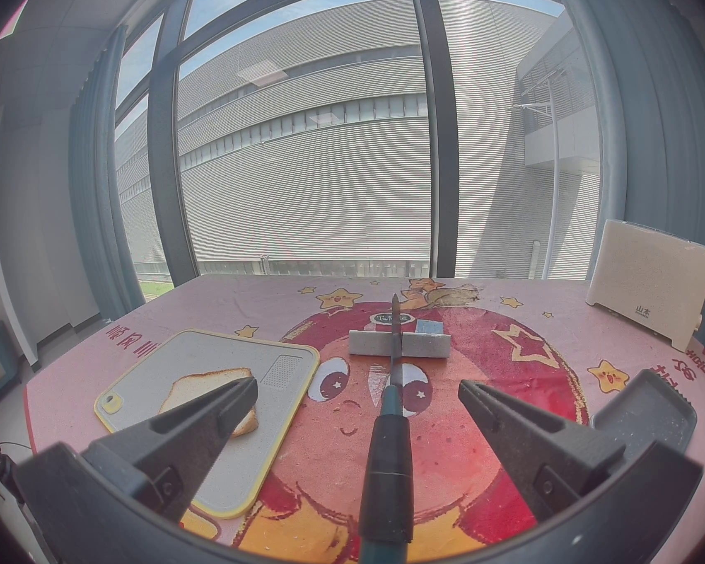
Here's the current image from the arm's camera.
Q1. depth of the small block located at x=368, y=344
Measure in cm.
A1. ~24.6 cm.

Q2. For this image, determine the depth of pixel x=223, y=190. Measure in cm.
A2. ~97.6 cm.

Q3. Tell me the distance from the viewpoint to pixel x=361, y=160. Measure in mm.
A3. ~765 mm.

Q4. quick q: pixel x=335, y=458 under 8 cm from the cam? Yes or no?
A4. No.

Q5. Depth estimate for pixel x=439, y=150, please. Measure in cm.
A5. ~55.4 cm.

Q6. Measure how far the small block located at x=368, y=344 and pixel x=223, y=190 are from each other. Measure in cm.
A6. ~114.6 cm.

